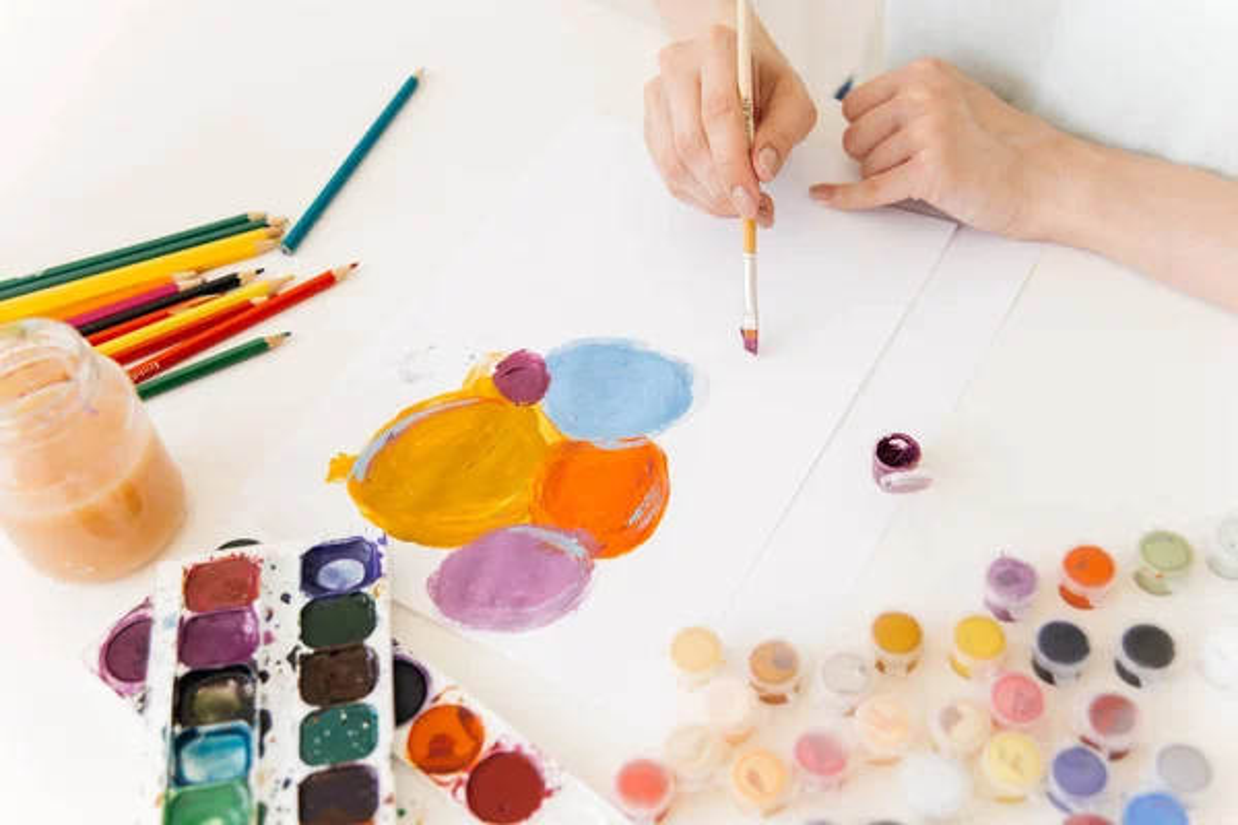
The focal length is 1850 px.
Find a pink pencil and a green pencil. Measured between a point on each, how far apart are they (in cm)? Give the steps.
Pink pencil: pixel (133, 302), depth ≈ 112.9 cm
Green pencil: pixel (211, 366), depth ≈ 110.7 cm
Difference across the image ≈ 6.6 cm
Depth difference = 112.9 - 110.7 = 2.2 cm
Total distance = sqrt(difference across the image^2 + depth difference^2) = sqrt(6.6^2 + 2.2^2) = 7.0 cm
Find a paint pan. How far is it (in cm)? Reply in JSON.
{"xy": [124, 654], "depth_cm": 98.7}
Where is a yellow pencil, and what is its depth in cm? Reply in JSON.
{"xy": [192, 314], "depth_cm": 112.4}
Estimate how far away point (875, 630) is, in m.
0.956
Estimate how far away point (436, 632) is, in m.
0.992
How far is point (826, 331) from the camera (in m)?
1.084
